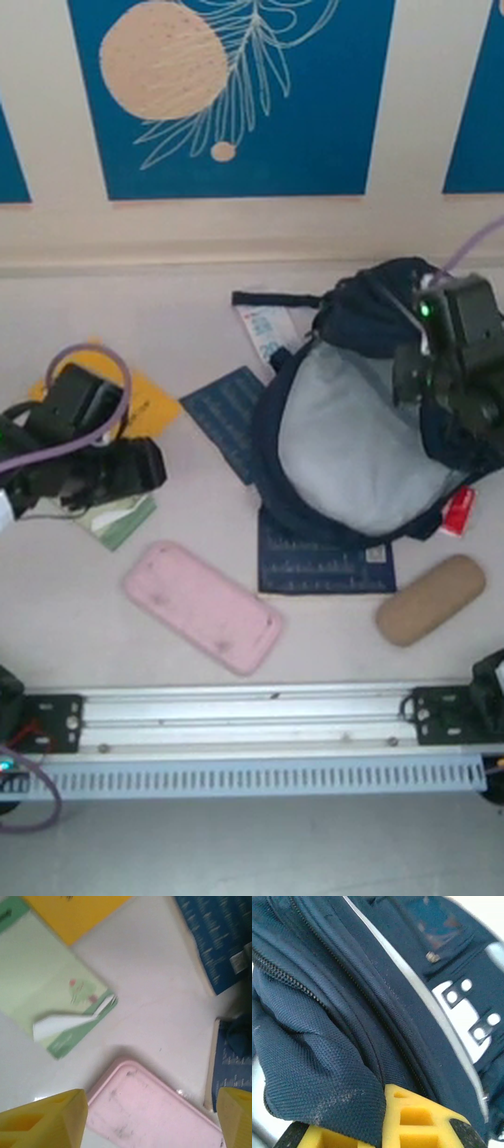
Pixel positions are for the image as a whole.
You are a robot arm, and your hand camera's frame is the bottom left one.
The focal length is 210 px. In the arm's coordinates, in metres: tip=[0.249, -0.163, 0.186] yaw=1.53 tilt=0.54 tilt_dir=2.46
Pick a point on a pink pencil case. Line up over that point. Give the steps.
Pink pencil case: at (143, 1106)
Spot straight below the gripper: (105, 1044)
Offset right in the picture ≈ 0.040 m
Offset up in the picture ≈ -0.074 m
Picture right, in the arm's axes = (cos(yaw), sin(yaw)) = (cos(1.53), sin(1.53)) = (0.041, 0.999)
Picture up, in the arm's axes = (-sin(yaw), cos(yaw)) = (-0.999, 0.041)
Move = offset right × picture right + offset up × picture up = 0.040 × (0.041, 0.999) + (-0.074) × (-0.999, 0.041) = (0.076, 0.037) m
Target = tip + move = (0.249, -0.163) + (0.076, 0.037) = (0.325, -0.126) m
Distance to move = √(0.076² + 0.037²) = 0.085 m
Lined up before moving (within 0.02 m)? 0.085 ≥ 0.02, so no
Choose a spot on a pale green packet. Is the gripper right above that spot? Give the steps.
Pale green packet: at (37, 980)
Spot straight below the gripper: (105, 1044)
Offset right in the picture ≈ -0.069 m
Offset up in the picture ≈ 0.072 m
Picture right, in the arm's axes = (cos(yaw), sin(yaw)) = (cos(1.53), sin(1.53)) = (0.041, 0.999)
Picture up, in the arm's axes = (-sin(yaw), cos(yaw)) = (-0.999, 0.041)
Move = offset right × picture right + offset up × picture up = -0.069 × (0.041, 0.999) + 0.072 × (-0.999, 0.041) = (-0.075, -0.066) m
Target = tip + move = (0.249, -0.163) + (-0.075, -0.066) = (0.174, -0.229) m
Distance to move = √((-0.075)² + (-0.066)²) = 0.100 m
Lined up (within 0.02 m)? 0.100 ≥ 0.02, so no
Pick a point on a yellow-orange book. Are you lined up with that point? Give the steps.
Yellow-orange book: at (74, 912)
Spot straight below the gripper: (105, 1044)
Offset right in the picture ≈ -0.032 m
Offset up in the picture ≈ 0.145 m
Picture right, in the arm's axes = (cos(yaw), sin(yaw)) = (cos(1.53), sin(1.53)) = (0.041, 0.999)
Picture up, in the arm's axes = (-sin(yaw), cos(yaw)) = (-0.999, 0.041)
Move = offset right × picture right + offset up × picture up = -0.032 × (0.041, 0.999) + 0.145 × (-0.999, 0.041) = (-0.146, -0.026) m
Target = tip + move = (0.249, -0.163) + (-0.146, -0.026) = (0.103, -0.189) m
Distance to move = √((-0.146)² + (-0.026)²) = 0.148 m
Lined up (within 0.02 m)? 0.148 ≥ 0.02, so no
